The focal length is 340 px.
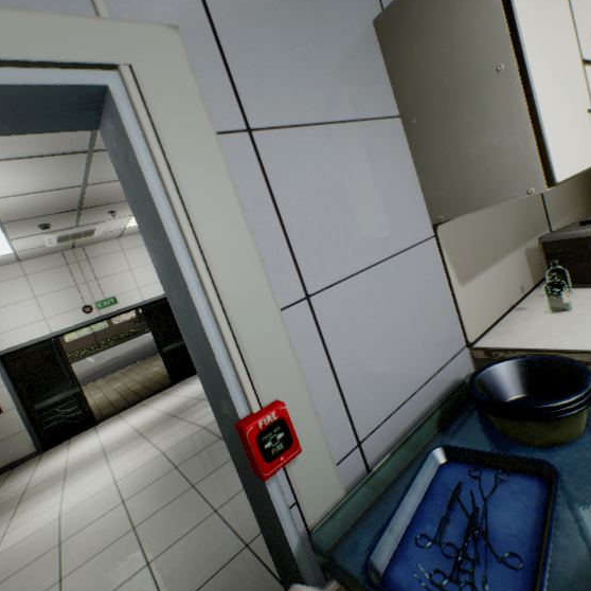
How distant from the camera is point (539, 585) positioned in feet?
2.04

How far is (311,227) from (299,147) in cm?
24

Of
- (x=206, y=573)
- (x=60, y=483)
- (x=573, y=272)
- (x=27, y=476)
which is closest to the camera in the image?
(x=573, y=272)

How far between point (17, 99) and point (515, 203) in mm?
2122

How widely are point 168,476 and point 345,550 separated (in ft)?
9.35

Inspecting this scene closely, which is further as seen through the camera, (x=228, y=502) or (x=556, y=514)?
(x=228, y=502)

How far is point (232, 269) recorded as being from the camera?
84cm

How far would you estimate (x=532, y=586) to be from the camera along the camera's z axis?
25.8 inches

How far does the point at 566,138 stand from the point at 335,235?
2.79 ft

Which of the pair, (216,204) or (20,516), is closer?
(216,204)

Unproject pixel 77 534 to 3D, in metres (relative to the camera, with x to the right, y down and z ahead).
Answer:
(-1.80, 1.97, 2.74)

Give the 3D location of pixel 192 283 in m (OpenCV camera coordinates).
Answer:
(-0.25, -0.03, 0.80)

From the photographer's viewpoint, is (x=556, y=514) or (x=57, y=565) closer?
(x=556, y=514)

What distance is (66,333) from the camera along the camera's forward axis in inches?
298

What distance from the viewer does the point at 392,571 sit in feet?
2.52

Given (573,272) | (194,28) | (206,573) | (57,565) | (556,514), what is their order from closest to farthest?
1. (556,514)
2. (194,28)
3. (573,272)
4. (206,573)
5. (57,565)

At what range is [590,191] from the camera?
106 inches

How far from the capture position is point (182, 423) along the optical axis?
4.56 metres

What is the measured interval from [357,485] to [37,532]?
11.7 feet

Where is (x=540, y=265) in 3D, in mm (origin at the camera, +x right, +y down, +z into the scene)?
(1416, -173, 1990)

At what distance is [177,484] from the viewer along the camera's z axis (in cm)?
297

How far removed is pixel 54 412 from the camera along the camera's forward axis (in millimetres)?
7314

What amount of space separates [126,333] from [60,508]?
31.9m
